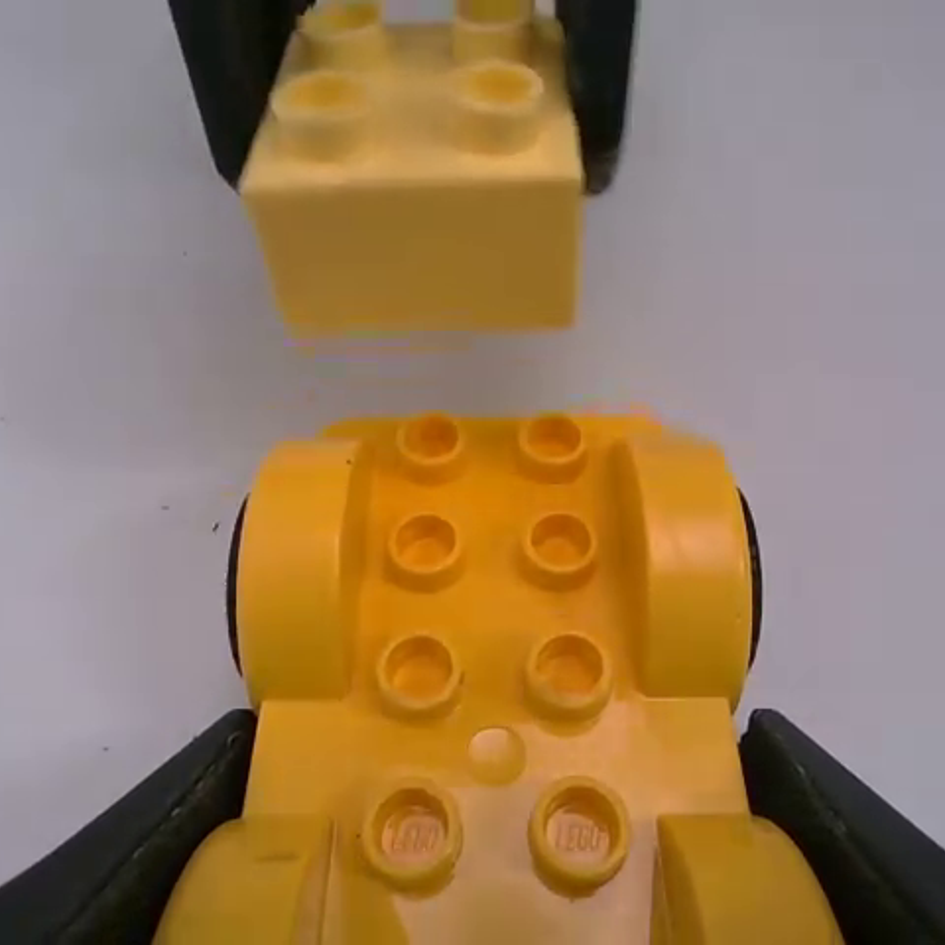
### Depth of the boxy block at column 418, row 252 from the viewer? Measure in millimetres. Return JSON.
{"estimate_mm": 75}

### How far apart sideways are the gripper tips and the boxy block at column 418, row 252, and in what direction? Measure in millimetres. Return JSON. Positive means right.
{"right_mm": -7}

### In the wrist camera, up or down from the end effector centerline, how far is the boxy block at column 418, row 252? Measure in millimetres. Return JSON. Count down as positive.
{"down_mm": -60}

